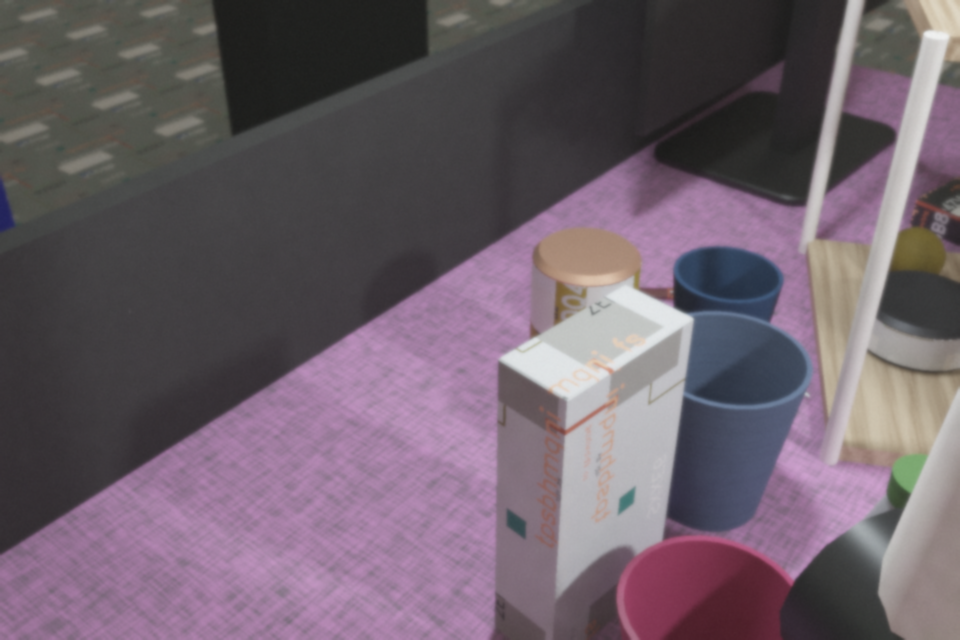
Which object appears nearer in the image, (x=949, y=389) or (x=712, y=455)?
(x=712, y=455)

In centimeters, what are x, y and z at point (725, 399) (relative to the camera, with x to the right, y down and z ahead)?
(14.8, 4.8, 61.8)

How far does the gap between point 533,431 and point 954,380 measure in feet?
1.276

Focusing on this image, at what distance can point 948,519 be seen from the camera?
28.4cm

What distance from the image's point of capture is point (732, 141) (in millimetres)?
1014

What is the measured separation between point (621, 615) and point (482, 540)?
0.152m

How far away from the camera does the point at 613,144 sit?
38.18 inches

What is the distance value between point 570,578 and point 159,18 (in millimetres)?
4143

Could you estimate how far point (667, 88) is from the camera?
0.809m

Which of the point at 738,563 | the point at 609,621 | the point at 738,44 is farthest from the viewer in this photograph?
the point at 738,44

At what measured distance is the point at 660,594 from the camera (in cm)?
49.1

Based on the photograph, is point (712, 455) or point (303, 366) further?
point (303, 366)

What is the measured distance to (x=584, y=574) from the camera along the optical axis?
0.493 metres

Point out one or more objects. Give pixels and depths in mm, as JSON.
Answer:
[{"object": "can", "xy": [918, 322], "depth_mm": 686}, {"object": "ball", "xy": [917, 251], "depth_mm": 761}]

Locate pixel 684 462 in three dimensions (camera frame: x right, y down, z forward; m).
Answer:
(0.112, 0.078, 0.563)

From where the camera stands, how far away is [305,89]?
2.406m

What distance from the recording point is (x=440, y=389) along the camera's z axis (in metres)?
0.702

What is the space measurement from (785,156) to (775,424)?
515mm
